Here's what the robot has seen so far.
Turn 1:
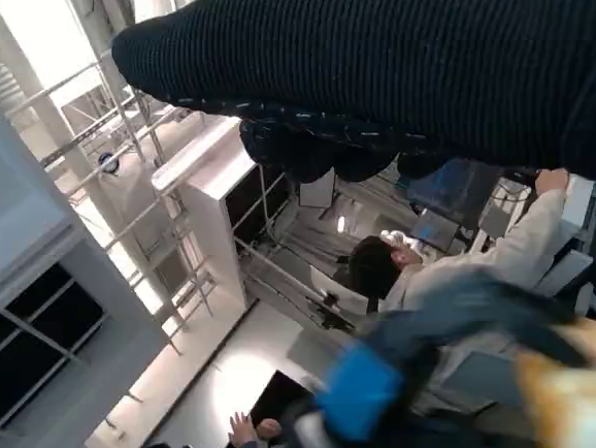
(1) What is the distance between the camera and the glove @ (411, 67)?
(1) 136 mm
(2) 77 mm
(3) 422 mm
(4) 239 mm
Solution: (2) 77 mm
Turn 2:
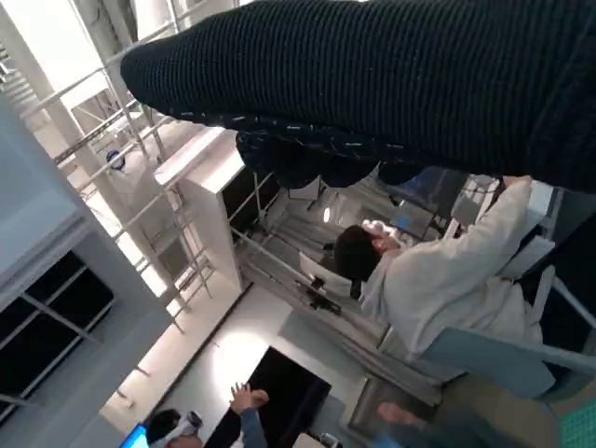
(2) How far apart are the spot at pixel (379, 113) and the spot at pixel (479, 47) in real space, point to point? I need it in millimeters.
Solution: 19 mm.
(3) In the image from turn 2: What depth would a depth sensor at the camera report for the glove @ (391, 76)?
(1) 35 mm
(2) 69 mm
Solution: (2) 69 mm
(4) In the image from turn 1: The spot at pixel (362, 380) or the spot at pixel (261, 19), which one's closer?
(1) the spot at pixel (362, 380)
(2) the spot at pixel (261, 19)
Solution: (2) the spot at pixel (261, 19)
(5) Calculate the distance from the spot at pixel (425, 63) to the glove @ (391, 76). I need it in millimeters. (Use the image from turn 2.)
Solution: 6 mm.
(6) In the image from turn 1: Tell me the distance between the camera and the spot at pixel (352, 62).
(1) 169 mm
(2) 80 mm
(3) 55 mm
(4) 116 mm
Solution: (2) 80 mm
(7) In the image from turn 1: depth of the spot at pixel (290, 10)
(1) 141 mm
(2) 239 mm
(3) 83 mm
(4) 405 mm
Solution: (3) 83 mm
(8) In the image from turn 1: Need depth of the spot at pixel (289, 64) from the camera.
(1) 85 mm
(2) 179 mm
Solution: (1) 85 mm
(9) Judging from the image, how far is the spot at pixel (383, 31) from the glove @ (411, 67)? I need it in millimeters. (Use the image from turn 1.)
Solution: 9 mm.
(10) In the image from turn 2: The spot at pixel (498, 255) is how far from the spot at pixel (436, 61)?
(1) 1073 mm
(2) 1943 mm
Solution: (1) 1073 mm
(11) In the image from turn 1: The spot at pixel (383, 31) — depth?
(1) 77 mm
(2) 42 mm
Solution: (1) 77 mm
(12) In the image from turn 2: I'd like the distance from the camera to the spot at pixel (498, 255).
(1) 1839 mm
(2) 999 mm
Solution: (2) 999 mm
